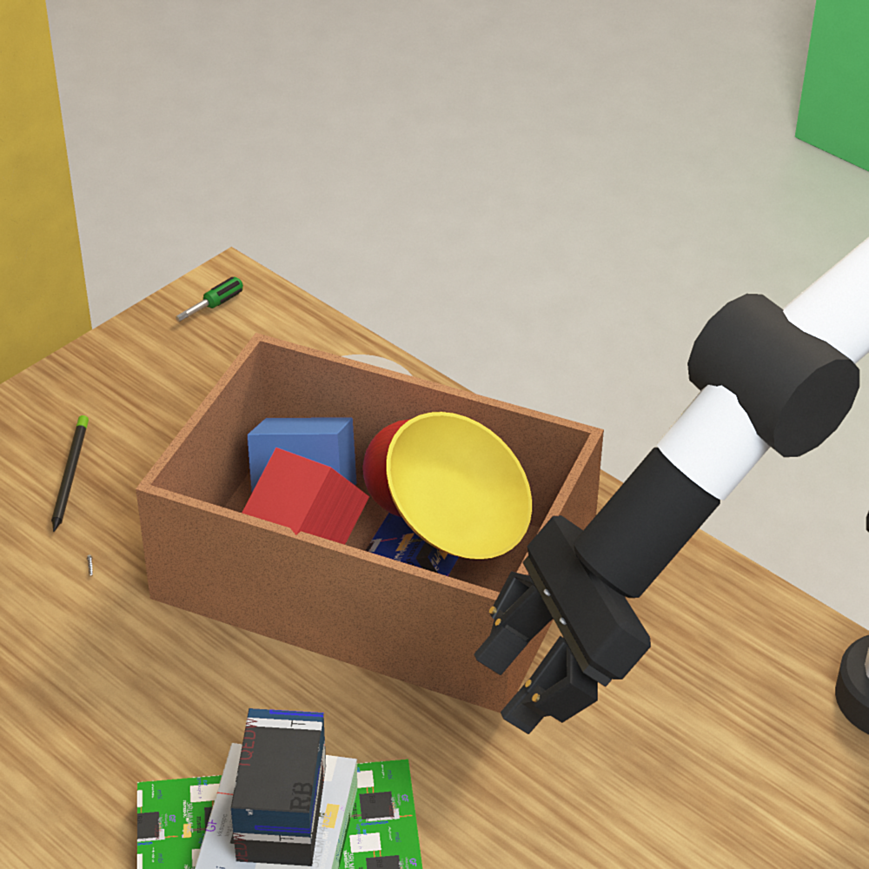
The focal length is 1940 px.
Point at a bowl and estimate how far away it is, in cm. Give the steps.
Position in the image: (458, 486)
Edge pixels: (404, 425), (512, 546)
Size in the image = √((512 − 404)² + (546 − 425)²) = 162 px
Physical size ≈ 12.2 cm
Distance from the camera = focal length × physical size ÷ size in the image = 1940 × 12.2 ÷ 162 = 146.1 cm
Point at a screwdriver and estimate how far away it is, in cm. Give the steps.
Position in the image: (215, 296)
Edge pixels: (176, 319), (241, 281)
Size in the image = √((241 − 176)² + (319 − 281)²) = 75 px
Physical size ≈ 7.3 cm
Distance from the camera = focal length × physical size ÷ size in the image = 1940 × 7.3 ÷ 75 = 188.8 cm
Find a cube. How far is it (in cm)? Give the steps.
Position in the image: (306, 497)
Edge pixels: (260, 479), (357, 518)
Size in the image = √((357 − 260)² + (518 − 479)²) = 105 px
Physical size ≈ 7.9 cm
Distance from the camera = focal length × physical size ÷ size in the image = 1940 × 7.9 ÷ 105 = 146.0 cm
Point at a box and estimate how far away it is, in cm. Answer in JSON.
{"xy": [279, 787], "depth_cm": 125.2}
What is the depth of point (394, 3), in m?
3.495
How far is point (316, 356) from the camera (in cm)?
156.4
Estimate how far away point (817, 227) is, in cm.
300.1
